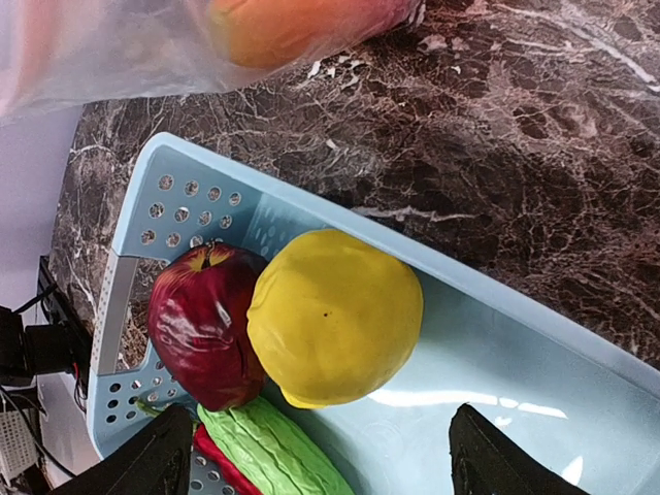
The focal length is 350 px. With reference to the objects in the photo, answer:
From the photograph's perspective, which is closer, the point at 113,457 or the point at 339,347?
the point at 113,457

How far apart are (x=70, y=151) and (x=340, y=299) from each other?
1.688 ft

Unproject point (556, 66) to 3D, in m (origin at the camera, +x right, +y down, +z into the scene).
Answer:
(0.116, -0.090, 0.132)

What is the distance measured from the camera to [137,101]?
318mm

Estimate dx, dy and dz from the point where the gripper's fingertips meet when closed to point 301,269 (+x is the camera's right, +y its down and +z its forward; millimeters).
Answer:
(-7, -44, 33)

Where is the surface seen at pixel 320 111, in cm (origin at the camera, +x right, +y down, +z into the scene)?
(0.0, -8.1, 20.0)

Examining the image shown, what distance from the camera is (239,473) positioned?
0.625 feet

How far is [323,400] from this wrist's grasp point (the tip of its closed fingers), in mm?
25

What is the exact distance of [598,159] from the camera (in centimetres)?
12.3

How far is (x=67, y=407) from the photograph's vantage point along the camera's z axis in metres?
0.40

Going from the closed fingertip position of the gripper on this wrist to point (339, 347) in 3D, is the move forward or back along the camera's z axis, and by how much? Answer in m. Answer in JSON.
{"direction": "forward", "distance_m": 0.020}

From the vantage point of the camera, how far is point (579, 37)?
0.12 metres

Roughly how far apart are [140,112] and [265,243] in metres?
0.23

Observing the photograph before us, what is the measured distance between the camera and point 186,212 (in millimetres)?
177

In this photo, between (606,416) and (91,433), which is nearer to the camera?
(606,416)

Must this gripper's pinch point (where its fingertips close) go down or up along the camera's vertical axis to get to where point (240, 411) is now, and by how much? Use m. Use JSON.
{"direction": "down", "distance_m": 0.037}

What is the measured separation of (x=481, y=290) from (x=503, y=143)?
4.17 inches

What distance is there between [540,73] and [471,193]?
7.3 centimetres

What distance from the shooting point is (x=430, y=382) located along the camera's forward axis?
0.511 feet

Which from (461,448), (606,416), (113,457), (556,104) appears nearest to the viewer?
(113,457)

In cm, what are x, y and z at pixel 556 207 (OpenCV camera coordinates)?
(10.5, -1.8, 13.3)

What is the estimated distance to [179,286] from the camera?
14.8 centimetres

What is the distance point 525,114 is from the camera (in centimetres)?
14.1

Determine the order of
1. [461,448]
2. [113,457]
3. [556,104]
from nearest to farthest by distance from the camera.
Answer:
[113,457], [461,448], [556,104]

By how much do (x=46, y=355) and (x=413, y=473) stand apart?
402 mm

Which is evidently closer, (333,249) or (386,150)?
(333,249)

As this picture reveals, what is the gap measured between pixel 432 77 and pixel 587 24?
94 millimetres
